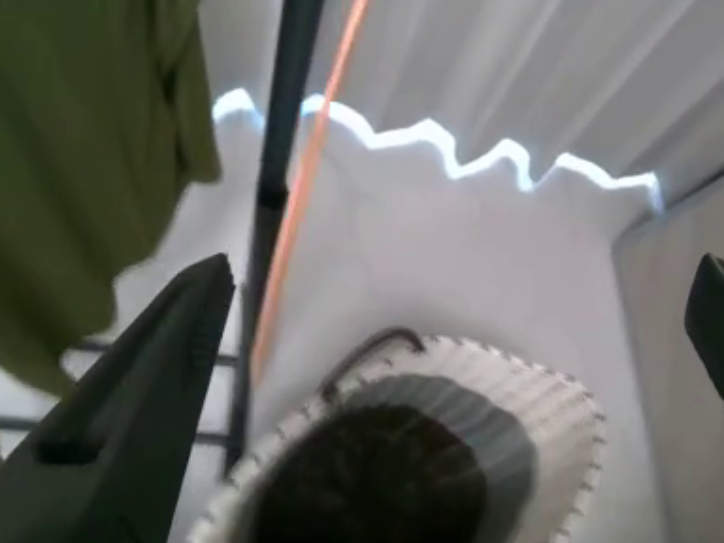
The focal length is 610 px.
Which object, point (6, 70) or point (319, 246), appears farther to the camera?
point (319, 246)

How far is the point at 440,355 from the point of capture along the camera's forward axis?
0.80 metres

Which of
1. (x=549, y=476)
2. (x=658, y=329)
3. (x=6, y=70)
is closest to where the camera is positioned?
(x=6, y=70)

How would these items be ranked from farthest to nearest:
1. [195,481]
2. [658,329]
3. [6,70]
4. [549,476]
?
[658,329] > [195,481] > [549,476] > [6,70]

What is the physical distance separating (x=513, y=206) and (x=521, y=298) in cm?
23.7

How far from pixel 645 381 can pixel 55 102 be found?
4.086 feet

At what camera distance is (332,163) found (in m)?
1.37

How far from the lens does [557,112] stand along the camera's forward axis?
1.34m

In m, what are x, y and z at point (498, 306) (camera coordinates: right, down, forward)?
(0.304, 0.076, 1.327)

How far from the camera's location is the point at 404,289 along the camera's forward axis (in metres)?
1.29

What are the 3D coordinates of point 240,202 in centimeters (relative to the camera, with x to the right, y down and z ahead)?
(-24.4, -14.1, 128.0)

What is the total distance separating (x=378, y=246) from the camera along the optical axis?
1317 mm

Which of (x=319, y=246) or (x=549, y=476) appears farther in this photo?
(x=319, y=246)

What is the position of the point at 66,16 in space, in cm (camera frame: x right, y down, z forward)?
(-19.4, -16.9, 42.5)

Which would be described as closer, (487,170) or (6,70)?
(6,70)

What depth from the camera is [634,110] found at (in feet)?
4.40

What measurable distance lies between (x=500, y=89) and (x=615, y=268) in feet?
1.72

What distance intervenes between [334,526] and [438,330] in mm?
439

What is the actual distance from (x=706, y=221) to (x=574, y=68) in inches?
16.66

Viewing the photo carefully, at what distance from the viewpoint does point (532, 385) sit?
0.83m

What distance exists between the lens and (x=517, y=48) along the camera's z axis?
3.870 feet

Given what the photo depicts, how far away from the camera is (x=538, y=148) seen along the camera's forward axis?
1451 millimetres

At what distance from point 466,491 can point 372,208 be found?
2.058ft
